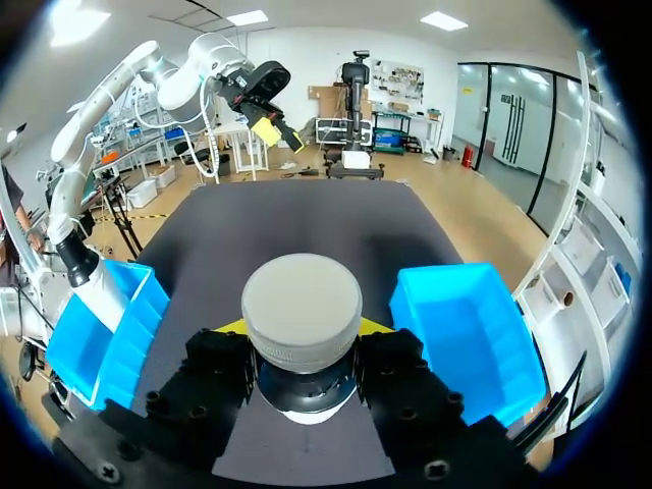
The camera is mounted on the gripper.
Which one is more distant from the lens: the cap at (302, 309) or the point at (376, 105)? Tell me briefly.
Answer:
The point at (376, 105) is further away.
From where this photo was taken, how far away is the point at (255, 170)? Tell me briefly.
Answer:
It's roughly 2.77 metres from the lens.
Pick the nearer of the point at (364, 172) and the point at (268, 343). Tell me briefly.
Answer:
Closer: the point at (268, 343)
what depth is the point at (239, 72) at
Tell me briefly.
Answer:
It's 0.28 metres away.
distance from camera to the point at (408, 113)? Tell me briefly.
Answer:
It's roughly 3.41 metres from the lens.
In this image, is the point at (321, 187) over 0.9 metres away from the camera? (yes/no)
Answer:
no
